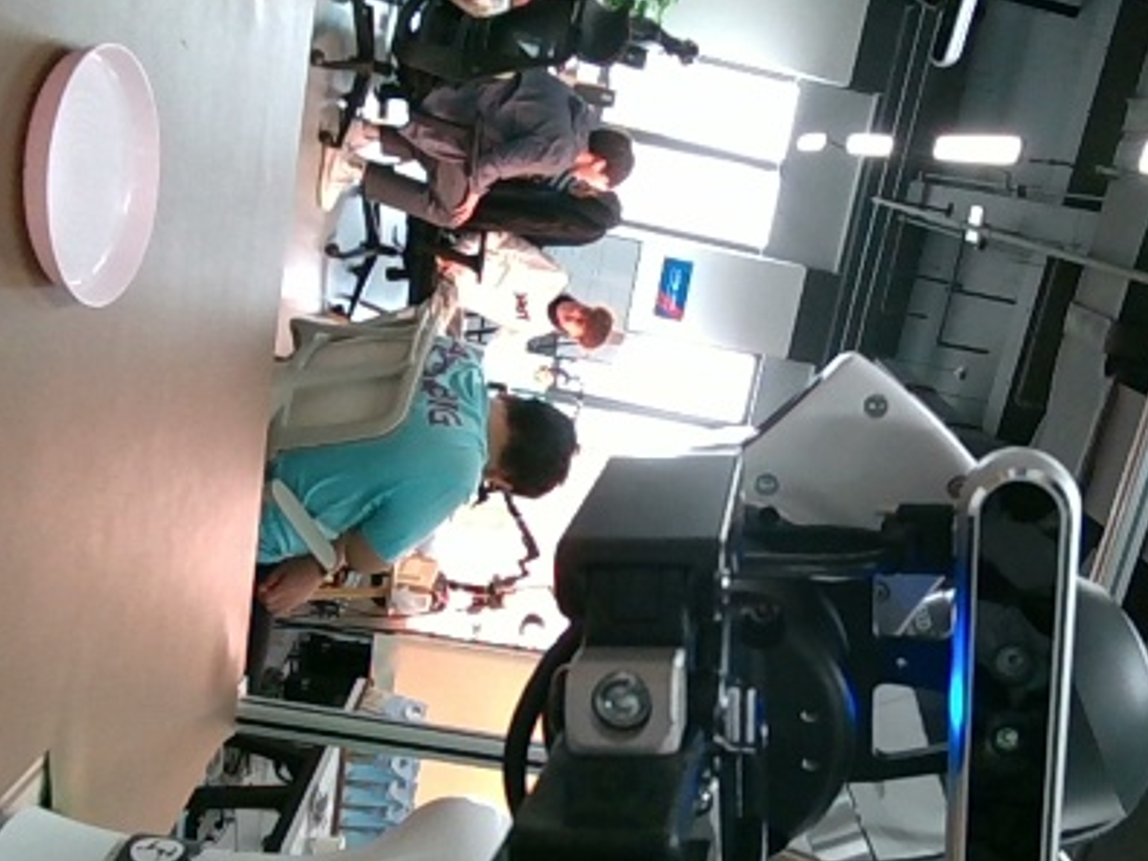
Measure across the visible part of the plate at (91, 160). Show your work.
Real span ~ 17.5 cm
Edge pixels: (91, 47), (91, 305)
Span in the image = 305 - 47 = 258 px
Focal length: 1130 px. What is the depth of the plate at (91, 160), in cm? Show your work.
Distance from the camera = focal length * real span / span in the image = 1130 * 17.5 / 258 = 76.6 cm
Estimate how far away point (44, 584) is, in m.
0.84
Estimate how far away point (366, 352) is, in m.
2.18
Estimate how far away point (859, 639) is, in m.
0.24
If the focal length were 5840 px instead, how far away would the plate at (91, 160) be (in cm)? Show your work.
Distance from the camera = focal length * real span / span in the image = 5840 * 17.5 / 258 = 396.1 cm
